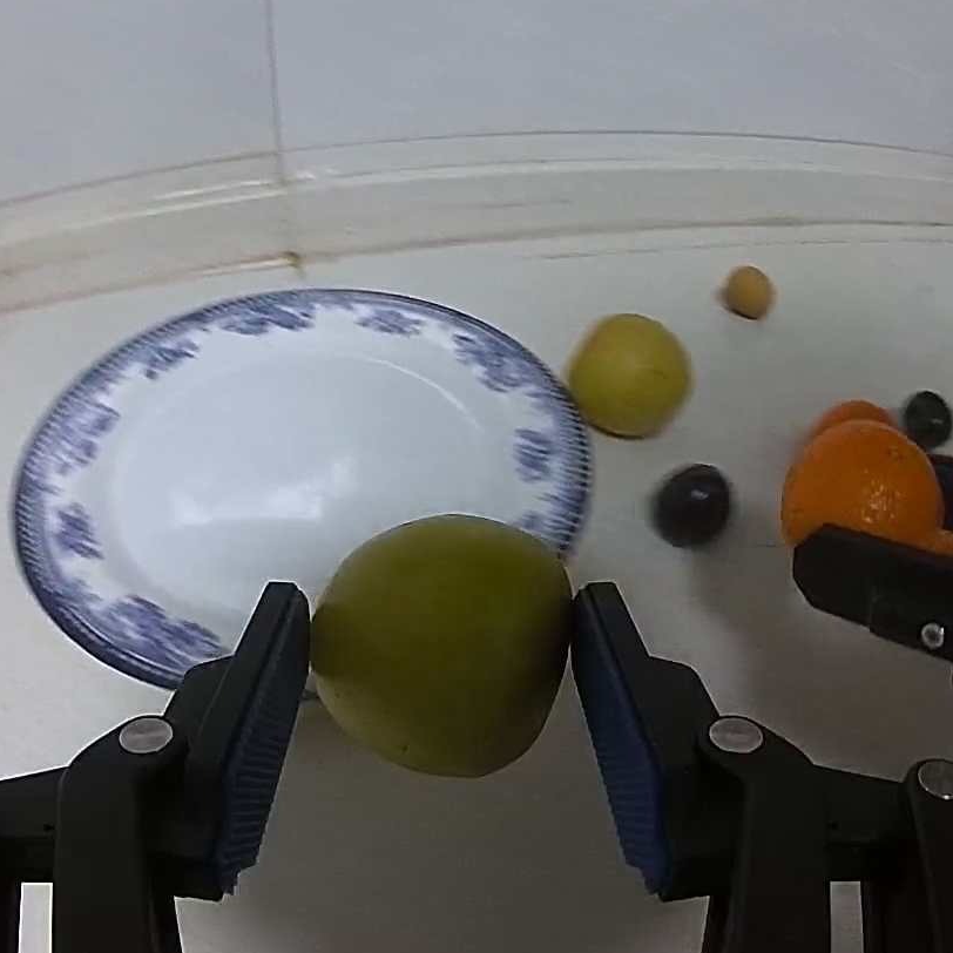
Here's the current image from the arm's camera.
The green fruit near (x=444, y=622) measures 4.0 cm across.
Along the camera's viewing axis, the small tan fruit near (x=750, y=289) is 35.3 cm out.
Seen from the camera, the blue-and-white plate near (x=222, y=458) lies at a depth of 27.0 cm.
